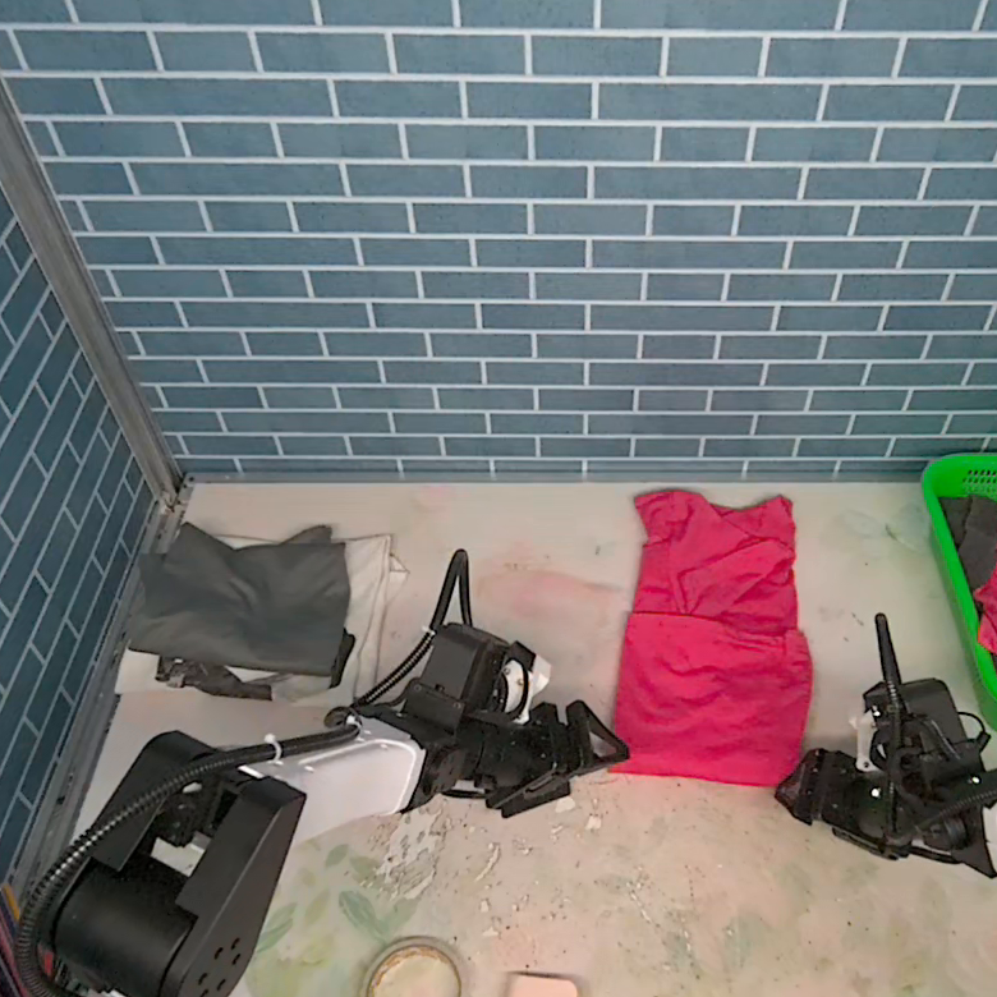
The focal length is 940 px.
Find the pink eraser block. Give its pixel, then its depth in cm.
(548, 995), 80.3 cm
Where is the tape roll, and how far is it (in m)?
(413, 992), 0.834 m
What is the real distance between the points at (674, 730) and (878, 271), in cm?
55.2
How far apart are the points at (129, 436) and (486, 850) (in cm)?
69.9
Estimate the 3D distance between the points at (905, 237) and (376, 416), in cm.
65.0
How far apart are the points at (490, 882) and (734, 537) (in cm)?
50.5
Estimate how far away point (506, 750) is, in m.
0.812
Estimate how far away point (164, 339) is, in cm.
110.3
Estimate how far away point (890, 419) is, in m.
1.201
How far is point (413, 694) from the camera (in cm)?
76.3
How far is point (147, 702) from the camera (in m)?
1.031
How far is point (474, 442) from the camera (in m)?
1.226
